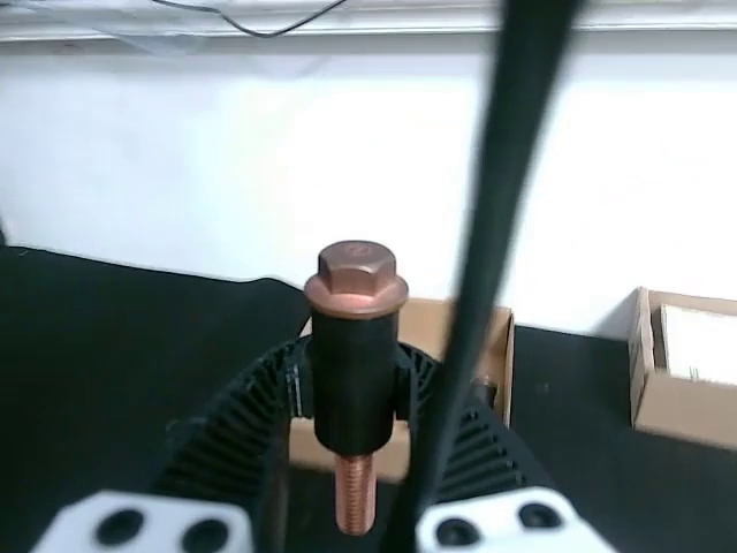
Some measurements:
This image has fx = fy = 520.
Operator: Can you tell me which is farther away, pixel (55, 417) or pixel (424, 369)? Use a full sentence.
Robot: Measured from the camera, the farther of pixel (55, 417) and pixel (424, 369) is pixel (55, 417).
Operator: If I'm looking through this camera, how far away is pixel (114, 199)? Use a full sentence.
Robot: The range from the camera to pixel (114, 199) is 21.2 inches.
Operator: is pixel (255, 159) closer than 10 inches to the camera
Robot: No.
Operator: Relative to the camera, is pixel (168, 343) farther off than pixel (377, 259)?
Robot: Yes.
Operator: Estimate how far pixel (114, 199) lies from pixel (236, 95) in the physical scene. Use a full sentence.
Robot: Going straight from pixel (236, 95) to pixel (114, 199) covers 7.8 inches.
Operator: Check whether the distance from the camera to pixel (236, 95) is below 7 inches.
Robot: No.
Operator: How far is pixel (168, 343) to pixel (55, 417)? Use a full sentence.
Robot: The distance separating pixel (168, 343) and pixel (55, 417) is roughly 3.9 inches.
